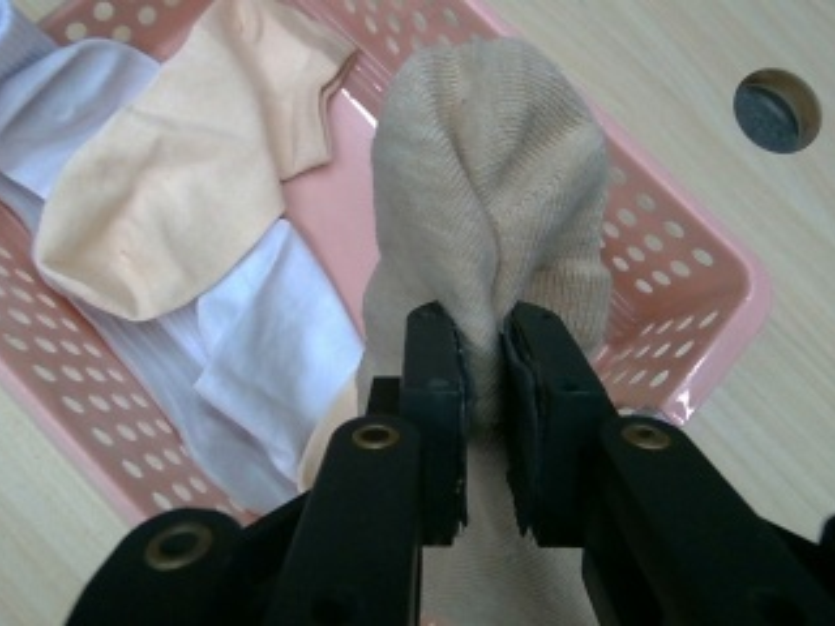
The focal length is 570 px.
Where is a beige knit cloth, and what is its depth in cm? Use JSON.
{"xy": [489, 157], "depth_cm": 10.1}
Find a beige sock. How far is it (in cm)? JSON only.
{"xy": [163, 202], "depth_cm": 24.9}
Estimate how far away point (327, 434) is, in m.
0.25
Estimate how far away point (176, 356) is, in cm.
25.6
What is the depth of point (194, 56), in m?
0.25
